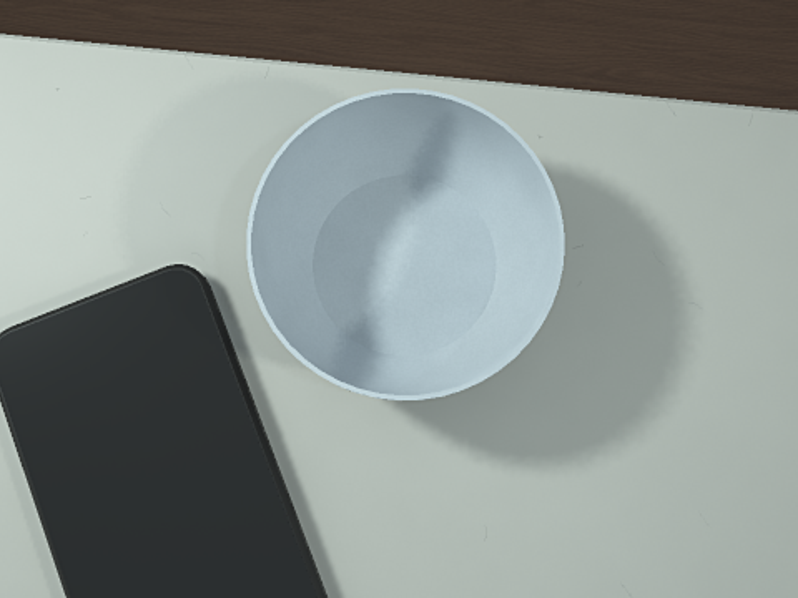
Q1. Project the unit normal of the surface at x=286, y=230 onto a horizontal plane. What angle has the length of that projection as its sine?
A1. 59 deg

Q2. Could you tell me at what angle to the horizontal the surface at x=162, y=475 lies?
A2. 0 deg

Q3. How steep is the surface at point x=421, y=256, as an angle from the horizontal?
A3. 0 deg

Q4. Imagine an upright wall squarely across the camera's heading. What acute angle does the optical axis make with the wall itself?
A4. 8 deg

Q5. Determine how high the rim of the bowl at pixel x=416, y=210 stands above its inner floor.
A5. 35 millimeters

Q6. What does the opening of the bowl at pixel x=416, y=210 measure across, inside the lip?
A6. 82 millimeters

